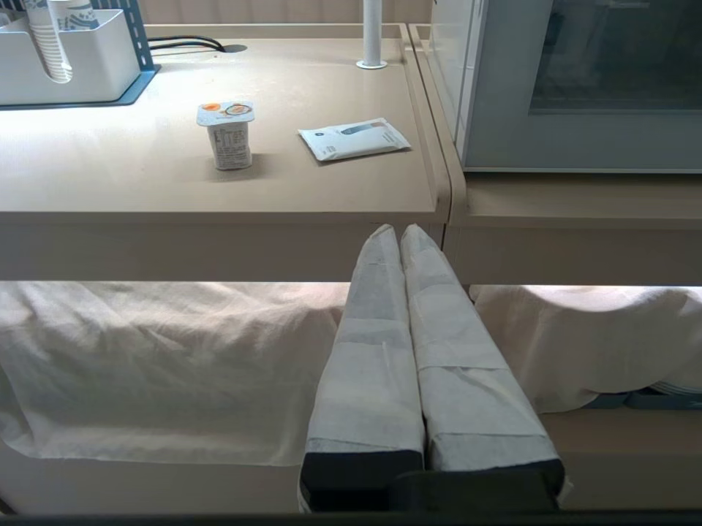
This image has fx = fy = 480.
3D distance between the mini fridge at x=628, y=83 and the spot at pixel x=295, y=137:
38.7 centimeters
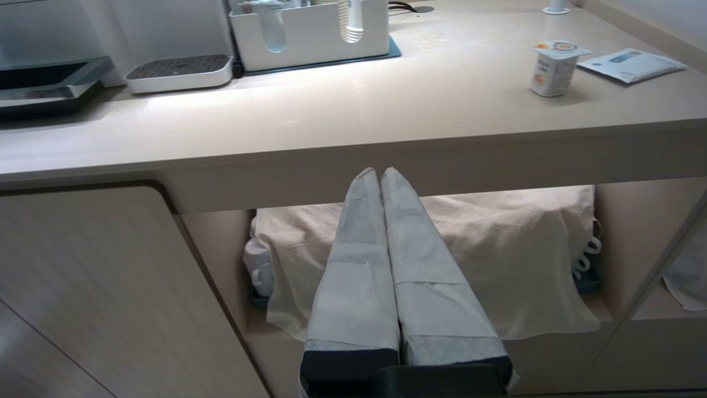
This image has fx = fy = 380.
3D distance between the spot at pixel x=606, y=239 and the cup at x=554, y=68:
47.1 centimeters
